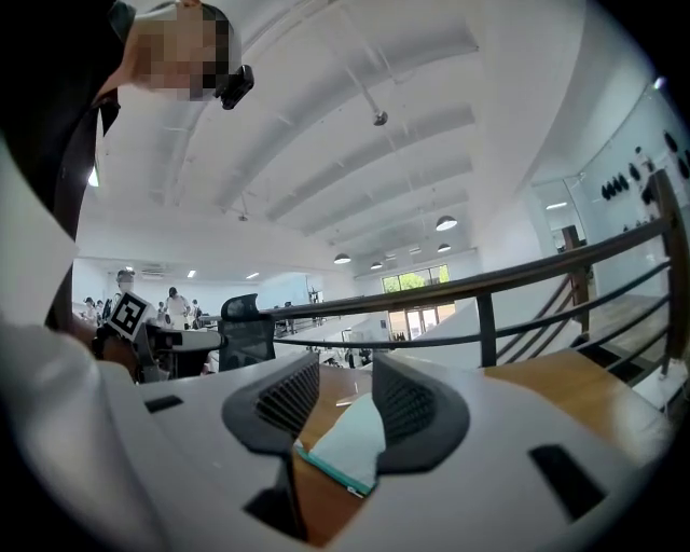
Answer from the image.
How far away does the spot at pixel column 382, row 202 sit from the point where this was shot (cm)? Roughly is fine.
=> The depth is 439cm.
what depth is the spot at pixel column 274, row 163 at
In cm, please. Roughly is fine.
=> About 272cm from the camera.
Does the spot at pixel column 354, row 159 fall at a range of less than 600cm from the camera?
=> Yes.
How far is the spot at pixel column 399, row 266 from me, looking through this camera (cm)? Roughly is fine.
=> I'd say 602cm.
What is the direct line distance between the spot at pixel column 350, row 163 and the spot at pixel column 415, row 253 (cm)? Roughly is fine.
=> 414cm
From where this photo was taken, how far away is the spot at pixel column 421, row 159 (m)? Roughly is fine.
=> 3.07m or so.
